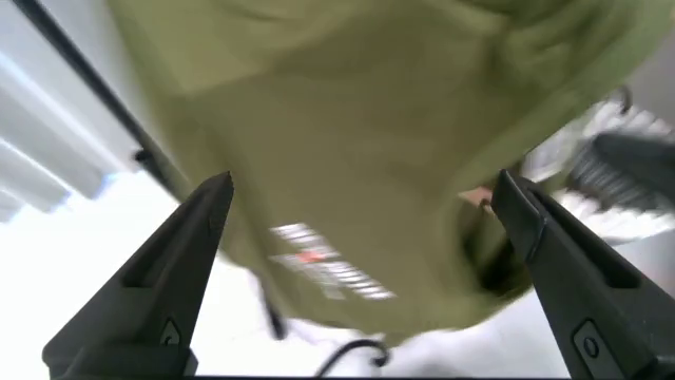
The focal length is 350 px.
Which is closer to the camera if you compare the point at x=60, y=171 and the point at x=488, y=364? The point at x=488, y=364
Estimate the distance between the camera and the point at x=129, y=158. Roughly is fine. Roughly 1406 mm
Along the viewing direction, how far away is the point at x=252, y=293? Roughly is fine. Roughly 1182 mm
Give the depth of the point at x=243, y=329 relative to the camera. Roughly is fine. Roughly 1126 mm
Looking at this photo, what's the depth of the point at x=218, y=328? Roughly is fine. Roughly 1133 mm
More than 500 mm between the camera and the point at x=284, y=337? (yes/no) Yes
